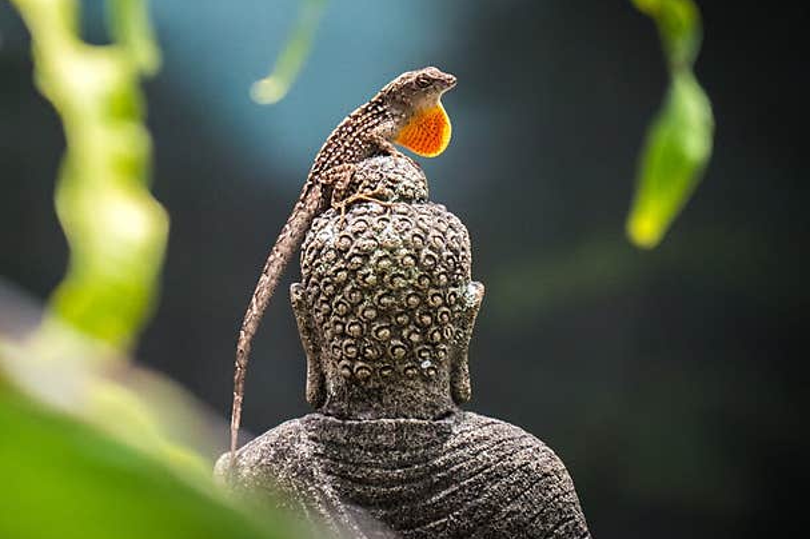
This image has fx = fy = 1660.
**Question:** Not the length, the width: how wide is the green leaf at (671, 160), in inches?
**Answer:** 0.9 in

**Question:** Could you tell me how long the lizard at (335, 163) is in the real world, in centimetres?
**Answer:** 17.7 cm

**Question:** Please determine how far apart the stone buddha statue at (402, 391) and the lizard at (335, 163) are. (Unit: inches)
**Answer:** 3.7 in

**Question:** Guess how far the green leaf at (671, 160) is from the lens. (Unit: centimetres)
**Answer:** 60.6 cm

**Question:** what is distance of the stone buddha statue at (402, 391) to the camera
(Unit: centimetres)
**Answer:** 65.4 cm

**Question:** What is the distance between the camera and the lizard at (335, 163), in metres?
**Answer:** 0.666 m

